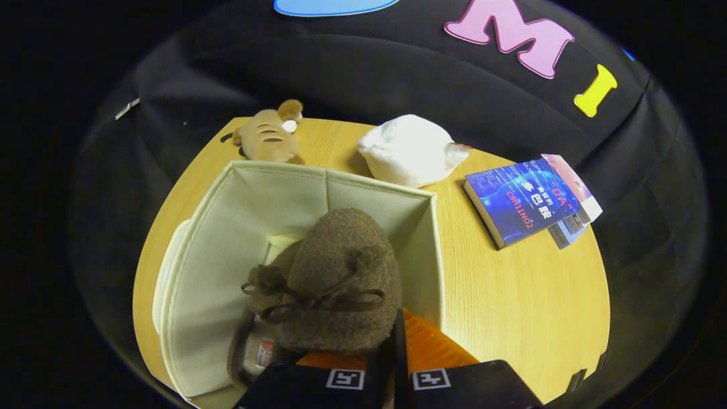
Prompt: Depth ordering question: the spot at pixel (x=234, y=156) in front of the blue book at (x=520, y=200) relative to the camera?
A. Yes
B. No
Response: B. No

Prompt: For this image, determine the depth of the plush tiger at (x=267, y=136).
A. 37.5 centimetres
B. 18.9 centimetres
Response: A. 37.5 centimetres

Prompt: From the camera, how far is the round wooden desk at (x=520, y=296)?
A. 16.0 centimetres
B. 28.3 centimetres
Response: B. 28.3 centimetres

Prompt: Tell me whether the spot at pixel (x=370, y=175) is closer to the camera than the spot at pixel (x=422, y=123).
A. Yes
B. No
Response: B. No

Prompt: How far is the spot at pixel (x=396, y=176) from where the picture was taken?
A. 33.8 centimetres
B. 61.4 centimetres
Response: A. 33.8 centimetres

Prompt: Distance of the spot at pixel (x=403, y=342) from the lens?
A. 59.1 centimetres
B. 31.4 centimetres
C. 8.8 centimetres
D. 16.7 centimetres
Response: C. 8.8 centimetres

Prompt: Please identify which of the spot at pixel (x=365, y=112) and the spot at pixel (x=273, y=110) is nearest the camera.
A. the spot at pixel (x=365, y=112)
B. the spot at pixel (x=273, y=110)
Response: B. the spot at pixel (x=273, y=110)

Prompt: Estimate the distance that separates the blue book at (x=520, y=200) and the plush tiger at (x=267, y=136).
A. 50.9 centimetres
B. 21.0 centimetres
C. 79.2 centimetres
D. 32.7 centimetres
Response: A. 50.9 centimetres

